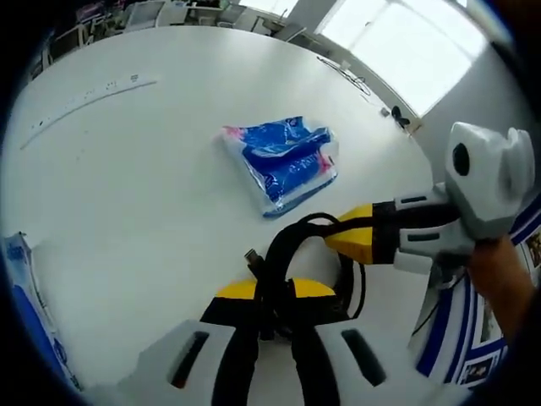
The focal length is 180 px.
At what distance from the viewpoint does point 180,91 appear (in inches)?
7.46

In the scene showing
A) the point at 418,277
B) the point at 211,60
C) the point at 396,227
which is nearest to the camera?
the point at 396,227

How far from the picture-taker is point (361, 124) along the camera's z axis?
425 mm

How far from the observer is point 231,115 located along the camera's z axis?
0.679ft

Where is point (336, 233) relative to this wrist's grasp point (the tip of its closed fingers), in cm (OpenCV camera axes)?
(5.6, -2.2, 2.3)

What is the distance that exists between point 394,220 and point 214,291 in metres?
0.156

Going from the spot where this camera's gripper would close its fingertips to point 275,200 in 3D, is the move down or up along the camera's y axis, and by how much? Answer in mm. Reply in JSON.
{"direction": "up", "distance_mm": 51}

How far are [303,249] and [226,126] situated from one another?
15.3cm

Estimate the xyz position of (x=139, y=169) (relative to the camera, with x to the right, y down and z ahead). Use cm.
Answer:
(-12.4, -2.9, 12.5)

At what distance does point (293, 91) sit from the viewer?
1.074ft

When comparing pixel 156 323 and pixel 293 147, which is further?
pixel 293 147

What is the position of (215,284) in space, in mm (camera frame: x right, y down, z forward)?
(-45, 62, 116)

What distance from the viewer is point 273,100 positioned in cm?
27.1

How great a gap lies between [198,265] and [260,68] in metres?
0.420

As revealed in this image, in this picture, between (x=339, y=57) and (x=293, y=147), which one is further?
(x=339, y=57)

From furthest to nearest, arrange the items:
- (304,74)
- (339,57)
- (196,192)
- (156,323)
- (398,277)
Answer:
1. (339,57)
2. (304,74)
3. (398,277)
4. (196,192)
5. (156,323)

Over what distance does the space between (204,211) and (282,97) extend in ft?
0.856

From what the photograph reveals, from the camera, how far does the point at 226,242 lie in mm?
135

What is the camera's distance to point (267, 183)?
0.164 m

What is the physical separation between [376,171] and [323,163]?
180mm

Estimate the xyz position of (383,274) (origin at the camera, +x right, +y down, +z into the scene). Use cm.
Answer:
(14.9, 10.1, 19.8)

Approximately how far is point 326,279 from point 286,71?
490 millimetres

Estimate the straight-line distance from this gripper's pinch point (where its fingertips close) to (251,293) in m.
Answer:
0.041

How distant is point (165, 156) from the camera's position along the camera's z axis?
0.143 m

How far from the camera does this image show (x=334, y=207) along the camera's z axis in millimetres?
209

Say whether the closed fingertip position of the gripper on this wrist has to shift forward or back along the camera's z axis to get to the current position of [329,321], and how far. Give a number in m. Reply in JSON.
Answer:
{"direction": "back", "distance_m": 0.064}

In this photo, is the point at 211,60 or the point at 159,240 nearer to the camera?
the point at 159,240
